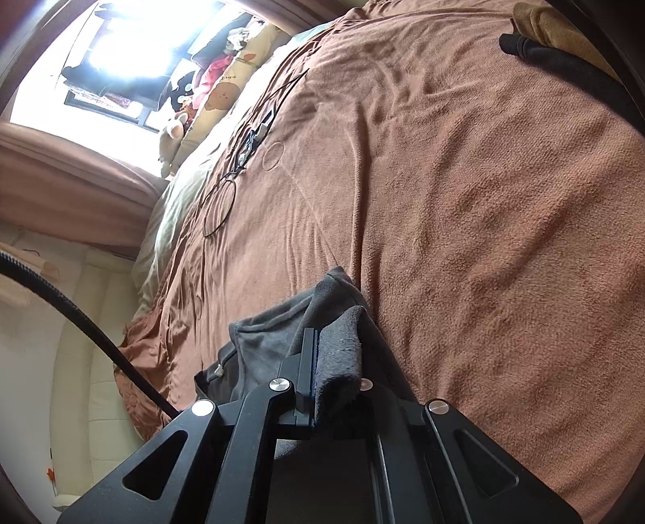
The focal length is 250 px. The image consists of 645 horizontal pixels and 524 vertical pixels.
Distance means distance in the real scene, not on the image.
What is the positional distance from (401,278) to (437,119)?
0.565 ft

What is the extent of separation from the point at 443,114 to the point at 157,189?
162.2 centimetres

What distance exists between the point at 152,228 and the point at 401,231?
5.097 feet

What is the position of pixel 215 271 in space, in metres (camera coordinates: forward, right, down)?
(0.551, -0.237, -0.008)

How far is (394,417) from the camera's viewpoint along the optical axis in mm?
65

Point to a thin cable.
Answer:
(219, 210)

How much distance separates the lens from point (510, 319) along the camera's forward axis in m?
0.13

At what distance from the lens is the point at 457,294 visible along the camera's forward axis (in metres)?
0.16

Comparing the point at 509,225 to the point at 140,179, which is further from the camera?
the point at 140,179

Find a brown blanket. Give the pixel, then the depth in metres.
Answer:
(463,193), 0.174 metres

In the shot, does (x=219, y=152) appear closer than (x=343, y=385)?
No

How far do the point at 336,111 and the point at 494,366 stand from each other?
378mm

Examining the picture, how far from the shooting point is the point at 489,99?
159 millimetres

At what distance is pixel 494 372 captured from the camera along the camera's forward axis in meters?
0.12

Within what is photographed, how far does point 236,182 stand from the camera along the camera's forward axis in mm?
580

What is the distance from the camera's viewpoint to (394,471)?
0.04m

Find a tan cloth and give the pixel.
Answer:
(564, 32)

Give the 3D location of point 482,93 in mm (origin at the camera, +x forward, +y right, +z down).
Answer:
(165, 163, -182)

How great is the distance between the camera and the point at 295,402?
7.9 cm

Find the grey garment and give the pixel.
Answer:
(274,338)

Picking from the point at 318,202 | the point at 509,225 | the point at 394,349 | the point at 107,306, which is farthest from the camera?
the point at 107,306
